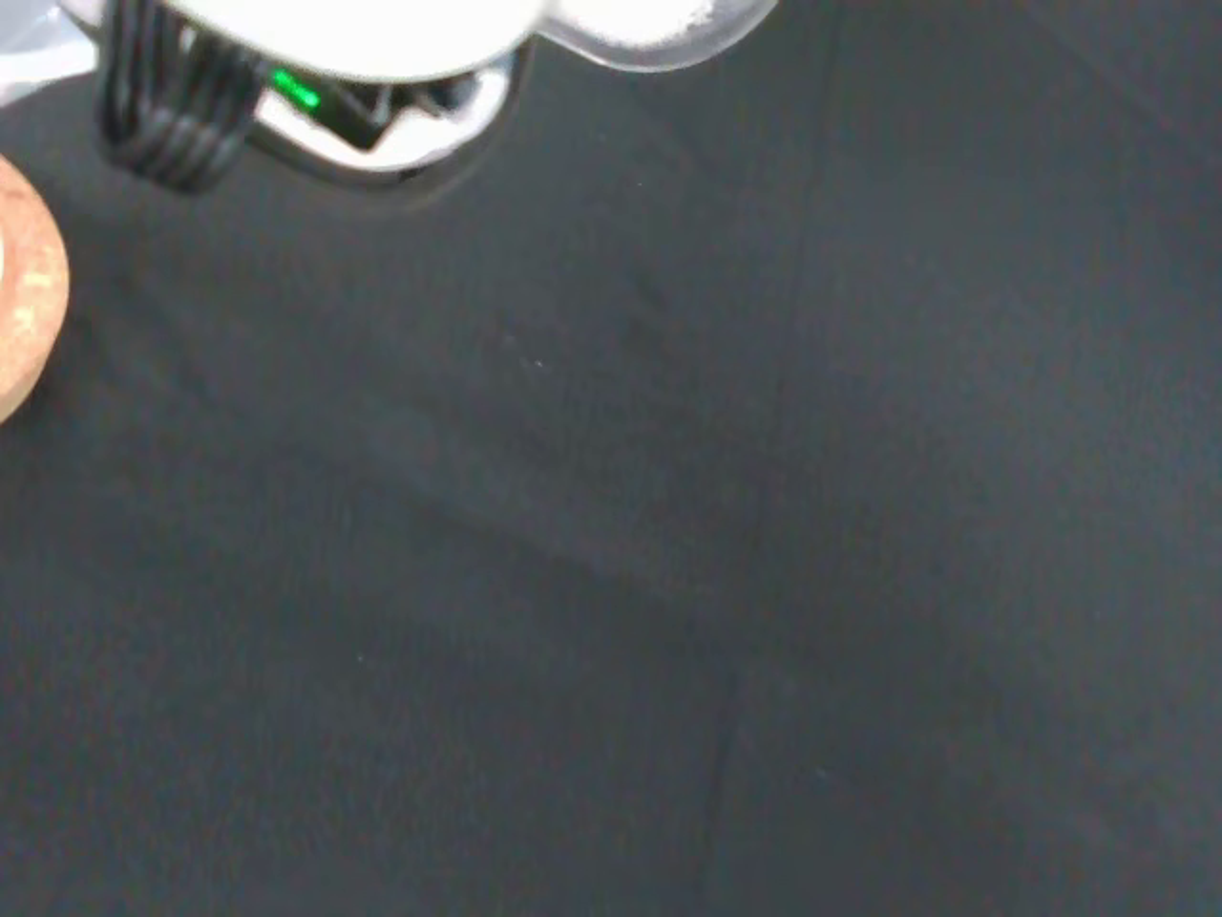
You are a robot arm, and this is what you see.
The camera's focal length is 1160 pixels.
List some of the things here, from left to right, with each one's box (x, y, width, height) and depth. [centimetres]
- brown cork ring: [0, 157, 69, 267]; 28.3 cm
- clear plastic container: [0, 0, 95, 107]; 32.4 cm

